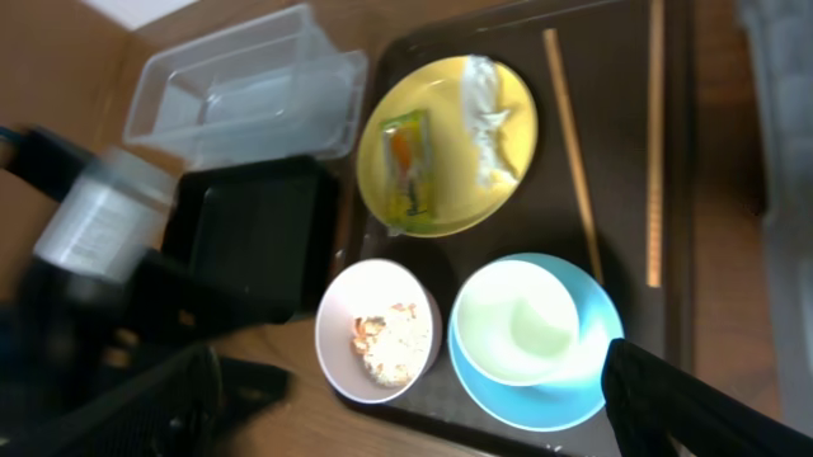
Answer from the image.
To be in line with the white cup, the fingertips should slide 9cm right.
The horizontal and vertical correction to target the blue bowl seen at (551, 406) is 10cm right and 16cm down.
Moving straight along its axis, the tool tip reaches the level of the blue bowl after 14cm.
